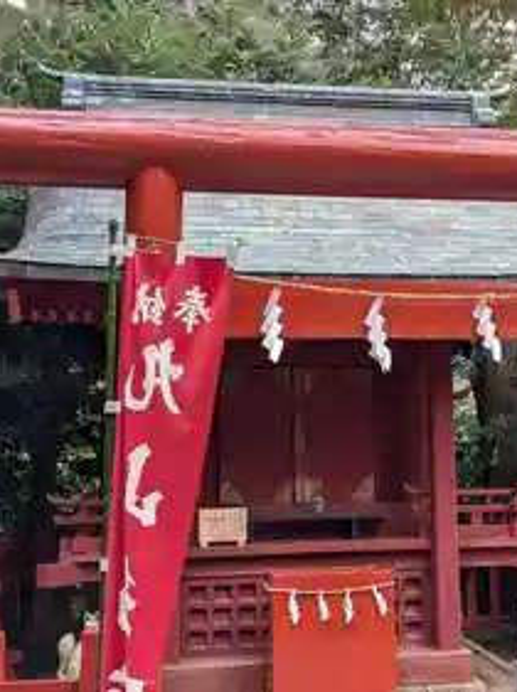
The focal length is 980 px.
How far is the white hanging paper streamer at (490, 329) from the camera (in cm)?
398.6
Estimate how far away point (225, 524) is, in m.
7.152
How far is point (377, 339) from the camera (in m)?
3.876
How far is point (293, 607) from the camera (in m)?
6.578
